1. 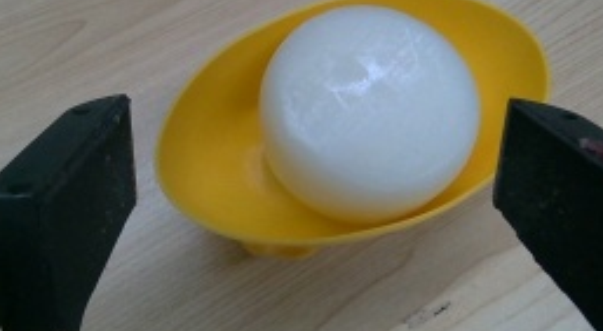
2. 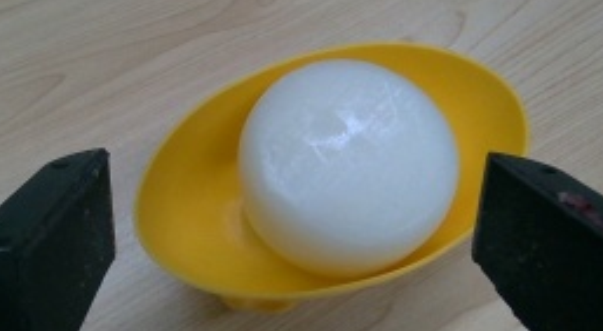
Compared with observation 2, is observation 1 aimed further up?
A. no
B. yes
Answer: A
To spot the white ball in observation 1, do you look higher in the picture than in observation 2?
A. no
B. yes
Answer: B
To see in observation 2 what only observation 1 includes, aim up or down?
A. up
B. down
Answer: B
